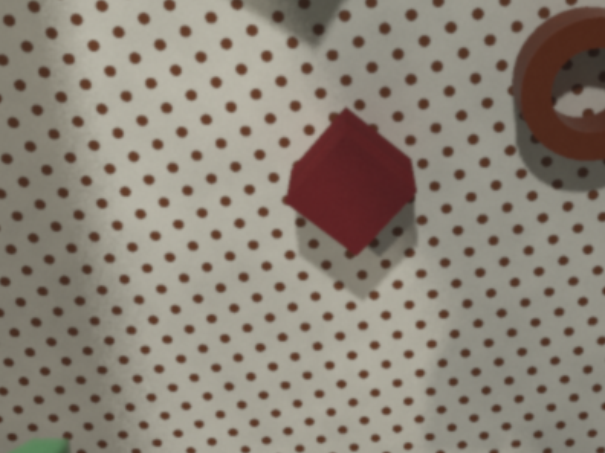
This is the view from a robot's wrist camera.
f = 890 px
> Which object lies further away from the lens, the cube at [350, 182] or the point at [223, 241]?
point at [223, 241]
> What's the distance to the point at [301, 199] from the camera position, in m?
0.321
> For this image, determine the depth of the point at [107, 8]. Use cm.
32.9
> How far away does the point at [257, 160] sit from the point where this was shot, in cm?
35.2
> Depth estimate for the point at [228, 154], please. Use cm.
35.1
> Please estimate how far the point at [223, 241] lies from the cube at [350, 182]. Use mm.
74
